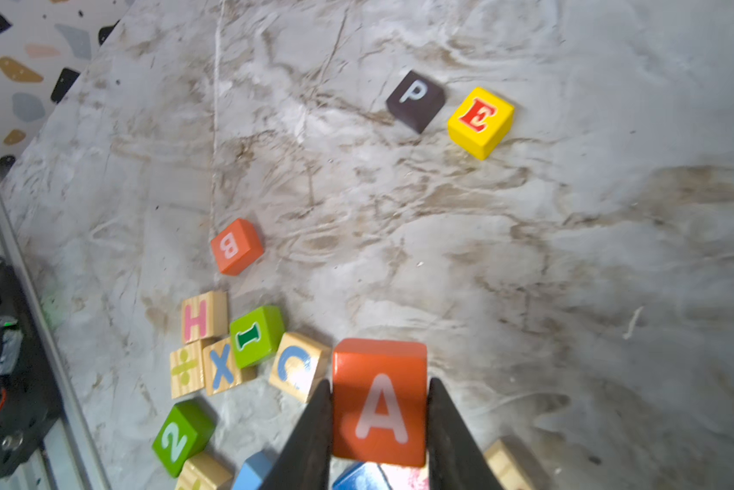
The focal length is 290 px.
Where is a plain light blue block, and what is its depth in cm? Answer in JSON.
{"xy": [257, 465], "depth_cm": 17.6}
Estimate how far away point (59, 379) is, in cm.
26.1
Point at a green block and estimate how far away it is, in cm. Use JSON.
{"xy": [182, 438], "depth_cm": 19.1}
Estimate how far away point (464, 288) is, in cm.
17.3
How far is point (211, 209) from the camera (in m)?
0.253
